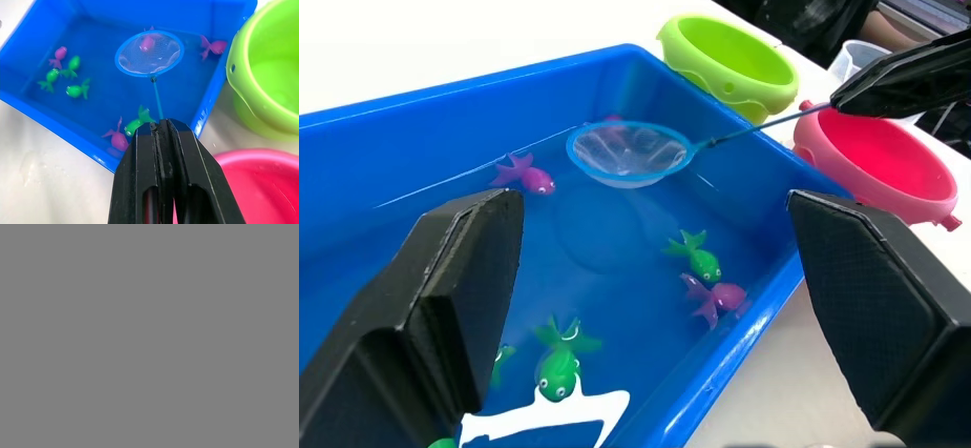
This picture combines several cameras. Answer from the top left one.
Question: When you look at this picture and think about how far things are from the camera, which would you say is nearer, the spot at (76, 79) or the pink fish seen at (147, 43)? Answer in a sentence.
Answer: The nearer one is the pink fish seen at (147, 43).

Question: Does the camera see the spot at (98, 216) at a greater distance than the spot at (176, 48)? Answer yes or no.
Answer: yes

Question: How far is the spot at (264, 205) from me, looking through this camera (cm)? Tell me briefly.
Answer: 16.5 centimeters from the camera.

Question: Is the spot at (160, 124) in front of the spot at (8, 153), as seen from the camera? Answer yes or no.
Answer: yes

